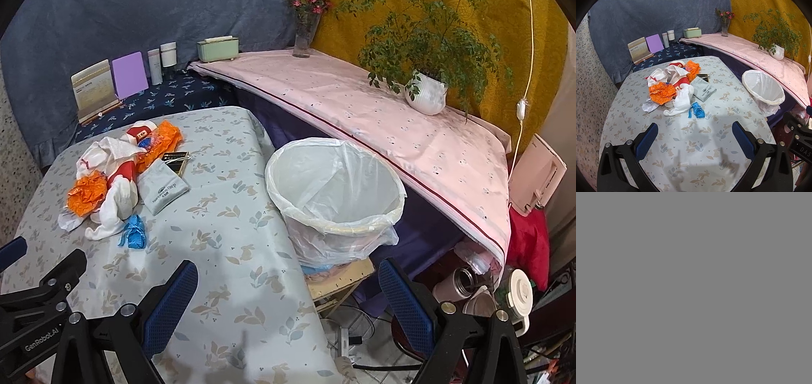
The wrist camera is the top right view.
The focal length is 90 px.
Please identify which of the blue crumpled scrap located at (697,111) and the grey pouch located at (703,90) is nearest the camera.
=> blue crumpled scrap
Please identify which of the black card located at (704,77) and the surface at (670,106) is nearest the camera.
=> surface at (670,106)
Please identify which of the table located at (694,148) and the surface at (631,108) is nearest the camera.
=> table located at (694,148)
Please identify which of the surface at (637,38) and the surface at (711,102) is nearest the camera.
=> surface at (711,102)
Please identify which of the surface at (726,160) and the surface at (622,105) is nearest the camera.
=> surface at (726,160)
